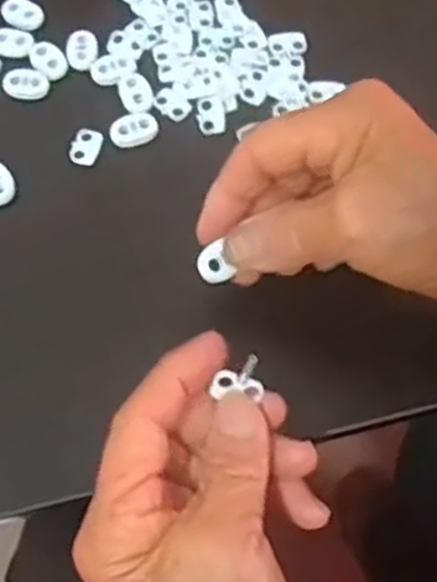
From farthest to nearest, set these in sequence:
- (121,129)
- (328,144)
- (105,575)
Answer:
(121,129)
(328,144)
(105,575)

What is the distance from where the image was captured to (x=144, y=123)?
1.249 feet

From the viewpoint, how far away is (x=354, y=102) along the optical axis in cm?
27.6

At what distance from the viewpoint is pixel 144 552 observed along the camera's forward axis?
25.5 cm

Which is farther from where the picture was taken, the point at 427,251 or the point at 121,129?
the point at 121,129

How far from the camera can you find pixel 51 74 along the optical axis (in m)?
0.392

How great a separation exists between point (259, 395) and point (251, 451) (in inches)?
0.86

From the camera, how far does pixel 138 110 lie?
38.4cm

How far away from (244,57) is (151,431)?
20.8cm

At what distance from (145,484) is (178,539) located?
0.020m

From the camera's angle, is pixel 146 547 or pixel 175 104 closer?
pixel 146 547

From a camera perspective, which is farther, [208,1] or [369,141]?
[208,1]

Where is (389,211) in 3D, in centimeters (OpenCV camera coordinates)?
(5.6, -2.7, 27.0)

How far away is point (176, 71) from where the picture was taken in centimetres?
39.4

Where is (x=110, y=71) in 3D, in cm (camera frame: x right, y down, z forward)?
(-5.3, -10.8, 39.2)

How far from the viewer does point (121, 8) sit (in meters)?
0.411

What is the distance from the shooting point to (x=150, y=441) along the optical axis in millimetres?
272

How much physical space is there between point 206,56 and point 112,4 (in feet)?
0.199

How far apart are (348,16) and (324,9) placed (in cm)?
1.5

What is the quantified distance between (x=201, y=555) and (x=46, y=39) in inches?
10.51

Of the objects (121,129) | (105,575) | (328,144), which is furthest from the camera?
(121,129)

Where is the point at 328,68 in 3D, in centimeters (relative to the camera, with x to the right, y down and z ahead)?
(6.4, -12.9, 46.7)

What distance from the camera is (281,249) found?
11.79 inches
